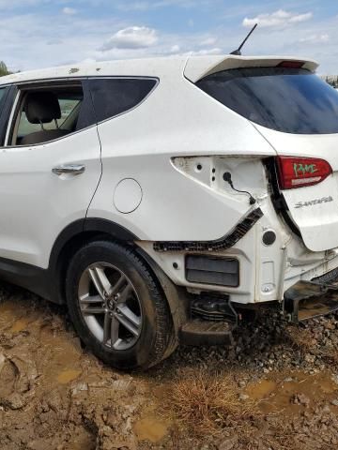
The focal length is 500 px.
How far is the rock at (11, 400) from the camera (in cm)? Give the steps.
Edge pixels: (0, 401), (25, 402)
Actual span ≈ 14.6 cm
Span in pixels = √((25 − 0)² + (402 − 401)²) = 25 px
Distance from the camera = focal length × actual span ÷ span in pixels = 500 × 14.6 ÷ 25 = 292.0 cm
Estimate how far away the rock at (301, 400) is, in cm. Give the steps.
Edge pixels: (291, 398), (310, 400)
Actual span ≈ 10.3 cm
Span in pixels = √((310 − 291)² + (400 − 398)²) = 19 px
Distance from the camera = focal length × actual span ÷ span in pixels = 500 × 10.3 ÷ 19 = 271.1 cm
